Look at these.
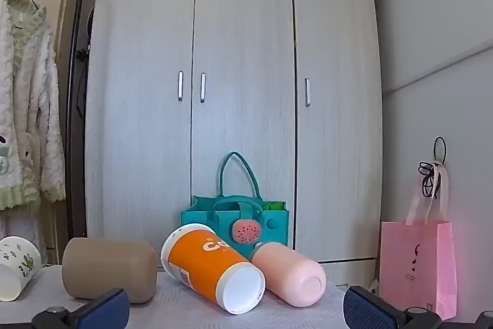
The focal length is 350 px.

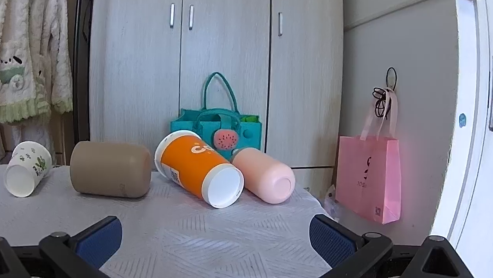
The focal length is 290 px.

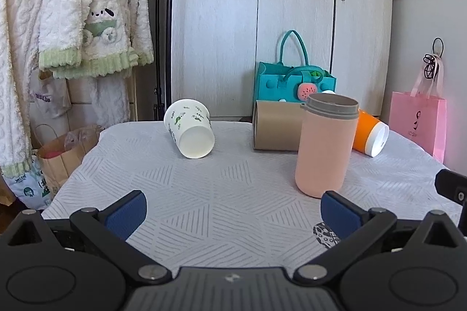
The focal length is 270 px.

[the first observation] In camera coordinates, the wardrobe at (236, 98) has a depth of 42.9 inches.
